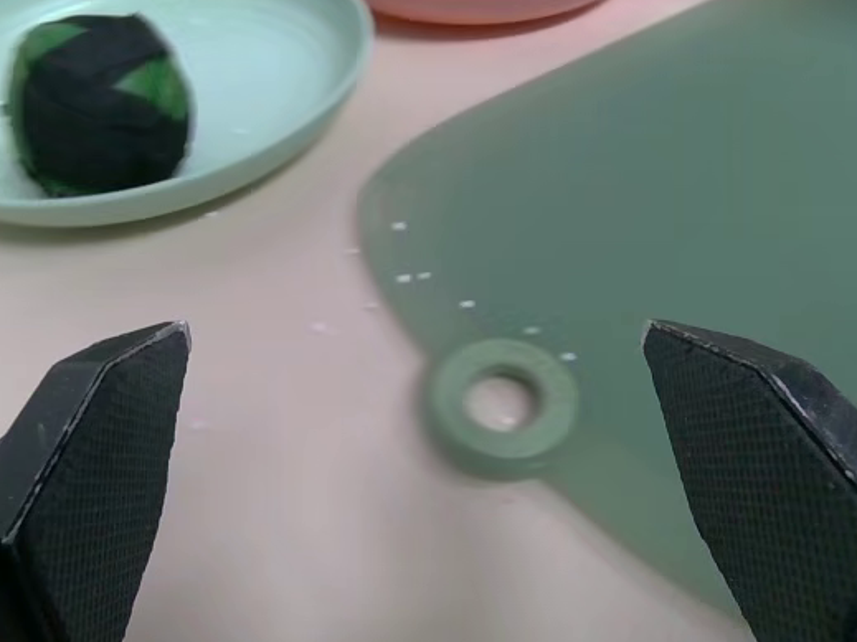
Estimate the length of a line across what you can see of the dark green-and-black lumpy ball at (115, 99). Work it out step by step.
Real size ≈ 5.9 cm
Edge pixels: (10, 119), (186, 87)
Size in the image = √((186 − 10)² + (119 − 87)²) = 179 px
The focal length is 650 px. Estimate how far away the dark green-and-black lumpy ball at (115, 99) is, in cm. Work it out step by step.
Depth = focal length × real size ÷ size in the image = 650 × 5.9 ÷ 179 = 21.4 cm
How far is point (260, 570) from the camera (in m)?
0.13
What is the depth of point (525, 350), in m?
0.17
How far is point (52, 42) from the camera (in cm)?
20.5
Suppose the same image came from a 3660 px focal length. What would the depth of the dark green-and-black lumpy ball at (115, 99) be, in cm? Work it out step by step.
Depth = focal length × real size ÷ size in the image = 3660 × 5.9 ÷ 179 = 120.6 cm
